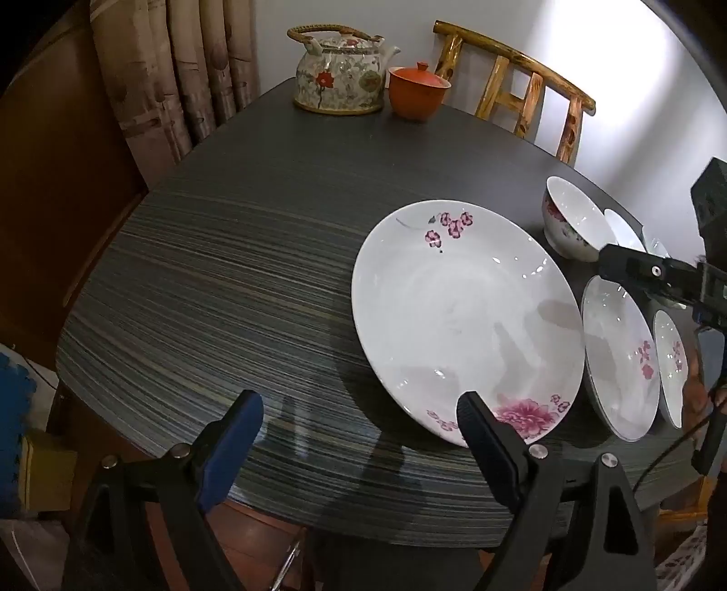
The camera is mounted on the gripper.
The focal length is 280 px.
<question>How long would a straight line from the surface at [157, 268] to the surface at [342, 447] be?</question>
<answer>19.4 cm</answer>
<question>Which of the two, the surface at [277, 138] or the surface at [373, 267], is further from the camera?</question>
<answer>the surface at [277, 138]</answer>
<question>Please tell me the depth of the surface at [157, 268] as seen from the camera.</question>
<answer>18.2 cm</answer>
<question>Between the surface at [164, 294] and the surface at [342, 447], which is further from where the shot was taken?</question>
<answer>the surface at [164, 294]</answer>
